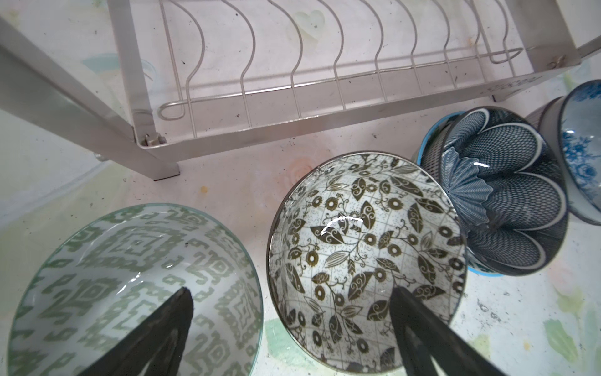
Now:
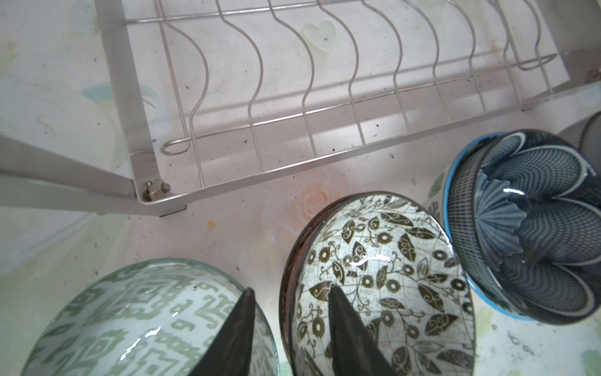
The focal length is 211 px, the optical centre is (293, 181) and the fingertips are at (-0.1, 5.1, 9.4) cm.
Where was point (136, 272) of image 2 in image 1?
[132, 215]
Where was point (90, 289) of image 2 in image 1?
[89, 226]
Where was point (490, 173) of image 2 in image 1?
[461, 151]
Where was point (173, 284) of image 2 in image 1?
[166, 239]
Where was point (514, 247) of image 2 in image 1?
[482, 218]
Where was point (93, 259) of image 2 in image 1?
[88, 217]
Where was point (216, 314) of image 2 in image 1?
[206, 270]
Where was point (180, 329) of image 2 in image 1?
[171, 284]
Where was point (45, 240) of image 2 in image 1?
[42, 197]
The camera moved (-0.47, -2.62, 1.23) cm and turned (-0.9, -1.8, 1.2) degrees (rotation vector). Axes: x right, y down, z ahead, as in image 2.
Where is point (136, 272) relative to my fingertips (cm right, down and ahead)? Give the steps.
In image 1: (132, 215)
Lens distortion: small
Without the rotation = (132, 215) rotated by (0.9, 1.8, -1.2) degrees = (143, 214)
Disparity in y = 214 - 272 = -58 px
Pixels from centre = 214 - 181 = 33 px
Depth = (focal length · move down - pixels from centre · move ahead) / disparity = (211 · (-2.62) - 33 · 1.23) / (-58) = (-552.82 - 40.59) / (-58) = -593.41 / (-58) = 10.2 cm
Right of the camera ≈ -7.6 cm
Down from the camera ≈ 4.1 cm
Offset = (right, down, depth) - fingertips = (-7.6, 4.1, 10.2) - (-0.1, 5.1, 9.4) = (-7.5, -1.0, 0.8) cm
Would the fingertips close on that exact spot? no
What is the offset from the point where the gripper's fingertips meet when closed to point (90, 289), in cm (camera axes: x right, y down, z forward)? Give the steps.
In image 1: (89, 226)
Lens distortion: small
Without the rotation = (89, 226) rotated by (0.9, 1.8, -1.2) degrees = (103, 225)
Disparity in y = 225 - 289 = -64 px
Pixels from centre = 225 - 181 = 44 px
Depth = (focal length · move down - pixels from centre · move ahead) / disparity = (211 · (-2.62) - 44 · 1.23) / (-64) = (-552.82 - 54.12) / (-64) = -606.94 / (-64) = 9.5 cm
Right of the camera ≈ -9.1 cm
Down from the camera ≈ 4.5 cm
Offset = (right, down, depth) - fingertips = (-9.1, 4.5, 9.5) - (-0.1, 5.1, 9.4) = (-9.0, -0.6, 0.1) cm
Would the fingertips close on that exact spot? no
